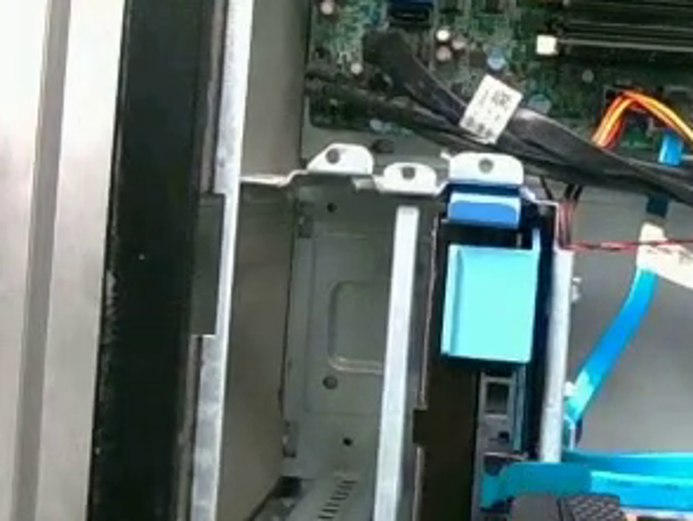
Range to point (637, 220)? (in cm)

30.3

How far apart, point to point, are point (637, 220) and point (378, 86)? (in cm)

10.1

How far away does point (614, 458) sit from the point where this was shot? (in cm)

22.7

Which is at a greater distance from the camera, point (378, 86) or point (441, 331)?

point (378, 86)

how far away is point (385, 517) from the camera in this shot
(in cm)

23.0

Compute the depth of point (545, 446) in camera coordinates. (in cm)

22.9

